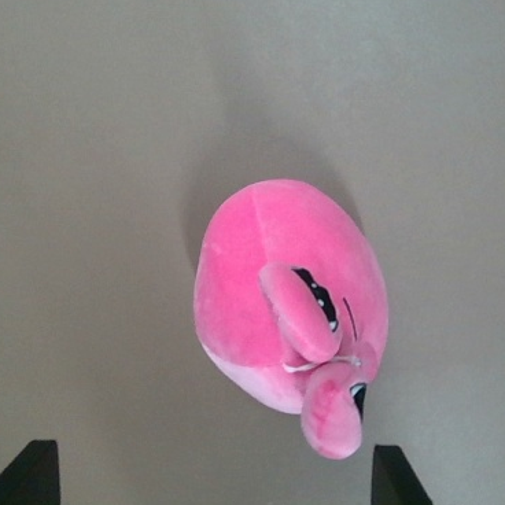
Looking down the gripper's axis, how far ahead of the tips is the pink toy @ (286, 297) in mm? 133 mm
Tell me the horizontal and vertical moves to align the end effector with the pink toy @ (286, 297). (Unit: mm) 30 mm right and 39 mm up
